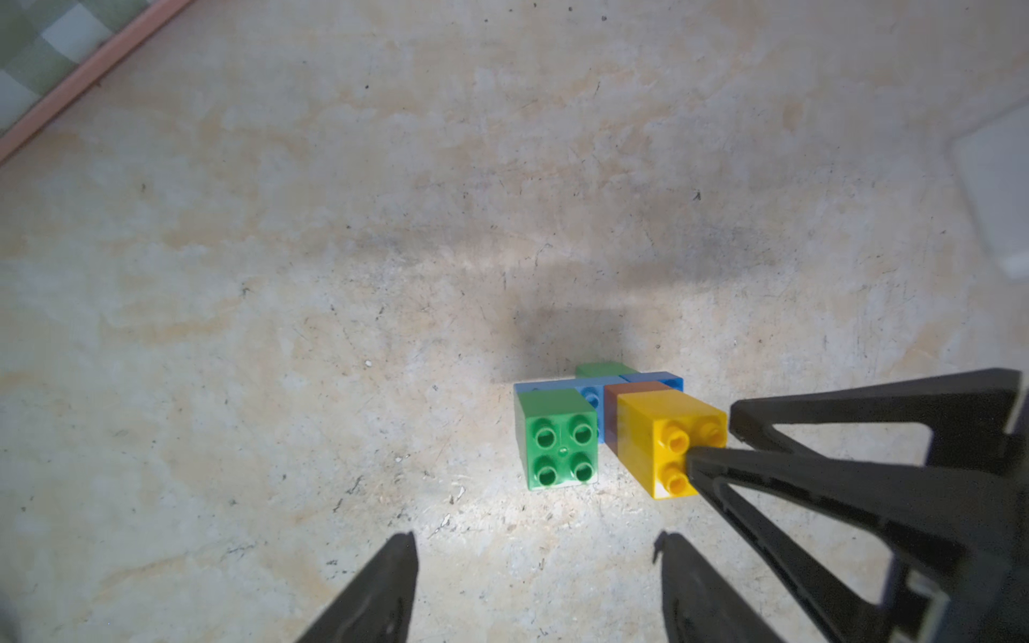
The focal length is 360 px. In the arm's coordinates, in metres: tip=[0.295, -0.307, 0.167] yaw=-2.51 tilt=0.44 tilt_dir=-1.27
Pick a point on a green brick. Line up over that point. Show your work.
Green brick: pixel (560, 439)
Going straight down, the gripper lands at: (492, 405)
Gap right in the picture ≈ 0.023 m
Gap up in the picture ≈ 0.007 m (as if seen from straight overhead; perspective puts the point's pixel below the landing spot)
Picture right, in the arm's axes = (cos(yaw), sin(yaw)) = (cos(-2.51), sin(-2.51)) = (-0.807, -0.590)
Picture up, in the arm's axes = (-sin(yaw), cos(yaw)) = (0.590, -0.807)
Move = gap right × picture right + gap up × picture up = 0.023 × (-0.807, -0.590) + 0.007 × (0.590, -0.807) = (-0.014, -0.019) m
Goal = tip + move = (0.295, -0.307) + (-0.014, -0.019) = (0.281, -0.326) m
Length of the move = √((-0.014)² + (-0.019)²) = 0.024 m
Lined up already (within 0.02 m)? 0.024 ≥ 0.02, so no
